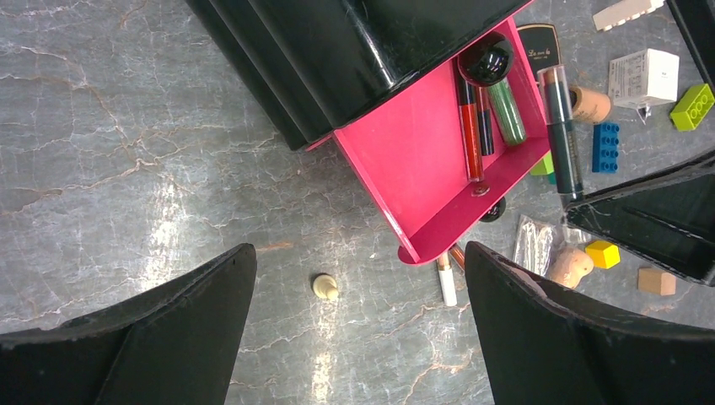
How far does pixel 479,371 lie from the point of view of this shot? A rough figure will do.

Pixel 479,371 sits about 41 cm away.

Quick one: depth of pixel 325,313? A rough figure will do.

Depth: 34 cm.

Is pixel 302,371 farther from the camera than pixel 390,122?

yes

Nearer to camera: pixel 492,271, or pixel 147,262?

Pretty sure it's pixel 492,271.

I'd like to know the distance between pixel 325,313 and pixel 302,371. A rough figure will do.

I'd say 6 cm.

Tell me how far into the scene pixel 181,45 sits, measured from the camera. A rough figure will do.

Close to 29 cm.

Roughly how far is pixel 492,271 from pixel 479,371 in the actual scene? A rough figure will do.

Looks like 35 cm.

